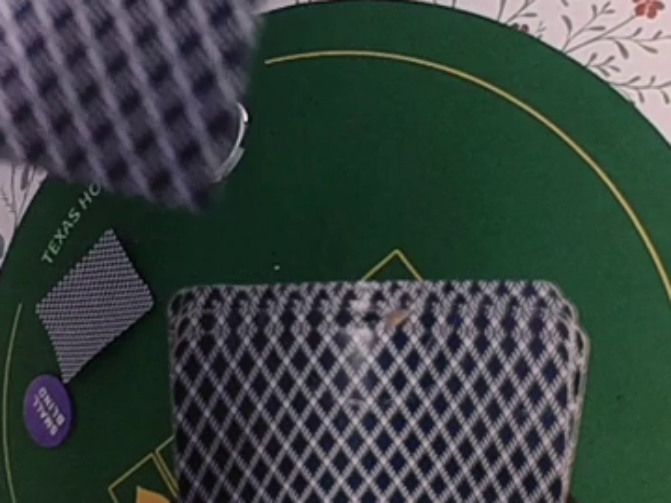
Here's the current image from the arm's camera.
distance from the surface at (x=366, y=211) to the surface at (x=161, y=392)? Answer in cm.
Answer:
Just about 15.5 centimeters.
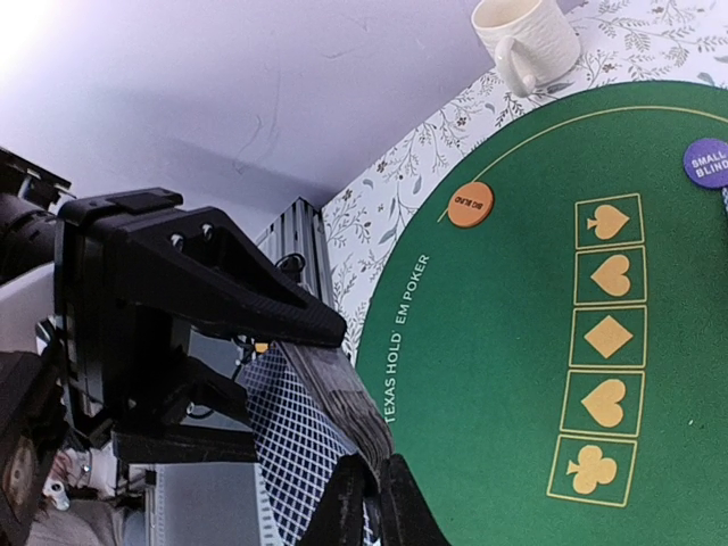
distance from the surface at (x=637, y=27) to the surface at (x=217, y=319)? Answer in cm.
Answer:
Just about 46.9 centimeters.
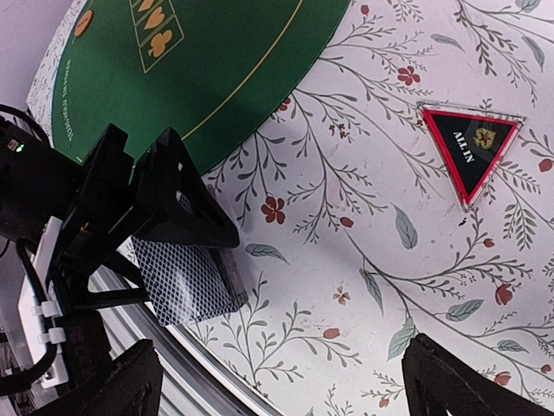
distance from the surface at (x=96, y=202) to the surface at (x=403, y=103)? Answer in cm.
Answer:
Just about 17.2 centimeters.
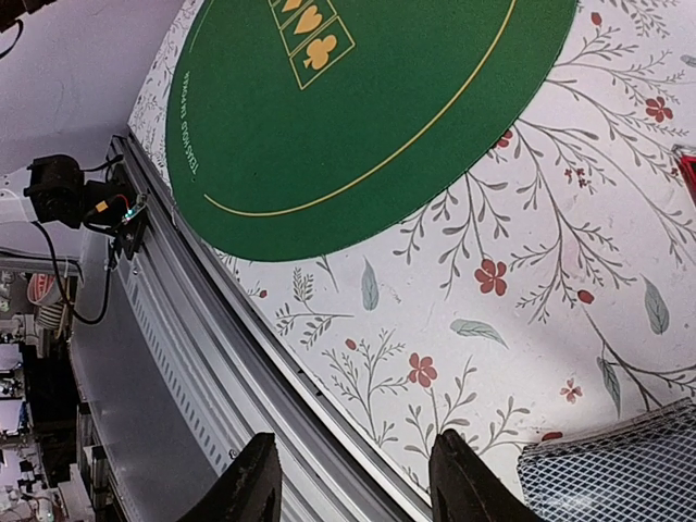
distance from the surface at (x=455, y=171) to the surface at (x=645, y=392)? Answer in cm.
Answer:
Just about 14.7 centimeters.
